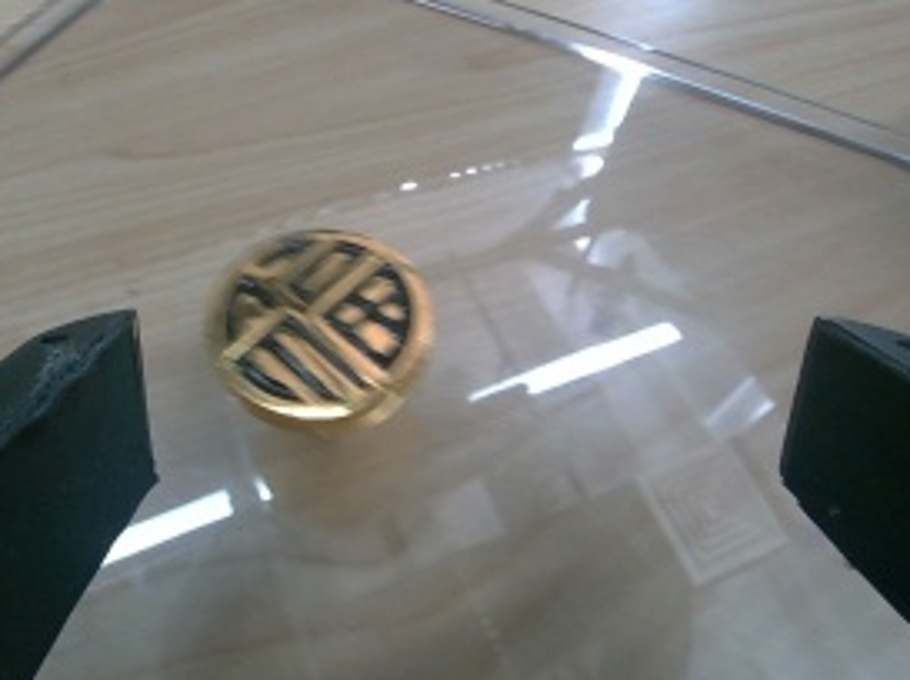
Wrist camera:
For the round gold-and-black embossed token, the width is 0.032 m.
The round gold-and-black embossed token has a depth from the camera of 0.109 m.
